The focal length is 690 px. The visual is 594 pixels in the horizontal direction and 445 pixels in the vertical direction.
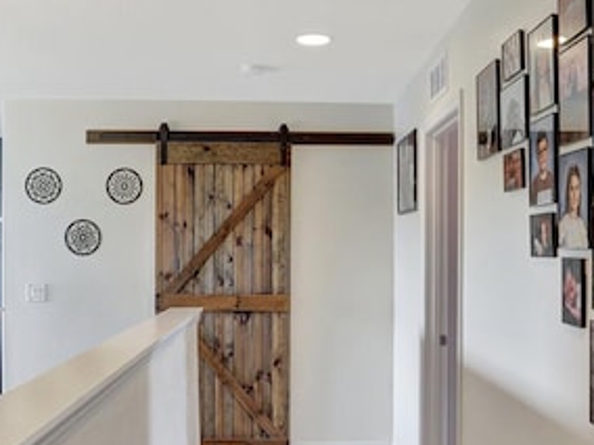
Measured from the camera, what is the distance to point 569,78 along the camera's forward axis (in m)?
1.70

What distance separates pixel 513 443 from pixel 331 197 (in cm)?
268

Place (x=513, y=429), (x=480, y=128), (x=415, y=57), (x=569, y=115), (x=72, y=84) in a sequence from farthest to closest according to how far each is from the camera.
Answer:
(x=72, y=84)
(x=415, y=57)
(x=480, y=128)
(x=513, y=429)
(x=569, y=115)

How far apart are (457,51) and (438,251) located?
1128 millimetres

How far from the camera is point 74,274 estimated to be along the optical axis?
4632 mm

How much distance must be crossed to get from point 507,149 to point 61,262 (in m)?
3.33

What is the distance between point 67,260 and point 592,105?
3804 mm

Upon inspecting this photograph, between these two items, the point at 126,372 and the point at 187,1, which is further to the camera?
the point at 187,1

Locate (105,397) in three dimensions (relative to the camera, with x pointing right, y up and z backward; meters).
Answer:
(-0.49, -0.46, -1.80)

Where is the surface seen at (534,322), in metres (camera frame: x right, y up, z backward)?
(0.69, -0.29, -1.96)

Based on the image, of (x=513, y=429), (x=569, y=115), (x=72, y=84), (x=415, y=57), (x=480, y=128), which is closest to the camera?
(x=569, y=115)

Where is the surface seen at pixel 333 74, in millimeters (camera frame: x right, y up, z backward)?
(211, 820, -3857)

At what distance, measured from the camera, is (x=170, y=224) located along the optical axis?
15.1 feet

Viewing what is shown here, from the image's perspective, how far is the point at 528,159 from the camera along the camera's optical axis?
201 centimetres

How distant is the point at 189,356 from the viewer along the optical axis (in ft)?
11.5

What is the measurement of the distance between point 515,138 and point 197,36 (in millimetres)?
1648

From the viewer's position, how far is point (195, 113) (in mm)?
4683

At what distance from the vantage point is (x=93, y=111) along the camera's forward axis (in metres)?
4.67

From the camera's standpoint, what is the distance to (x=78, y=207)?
15.3 ft

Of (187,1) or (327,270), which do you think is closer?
(187,1)

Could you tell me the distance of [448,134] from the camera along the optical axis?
3653 millimetres

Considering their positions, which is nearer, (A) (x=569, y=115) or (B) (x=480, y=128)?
(A) (x=569, y=115)

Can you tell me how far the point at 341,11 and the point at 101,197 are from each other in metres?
2.44
